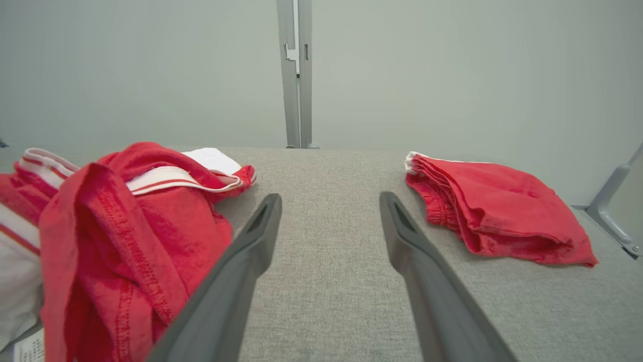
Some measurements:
Along the viewing direction, how far away is the surface at (219, 55) (inches)?
24.3 inches

Along the viewing direction, how far away is the garment at (126, 227) (inches)?
5.6 inches

I'd like the distance from the camera to the red cloth at (498, 206). I need it in inches.
9.1 inches

Please compute the straight-line distance between the garment at (126, 227) and the red cloth at (498, 206). I need it in inches.
11.8 inches

What is the Euclidean distance between the surface at (96, 265) and the surface at (100, 314) (inches)?
1.1 inches

What's the range from the camera to the surface at (96, 265) (inches)?
5.5 inches

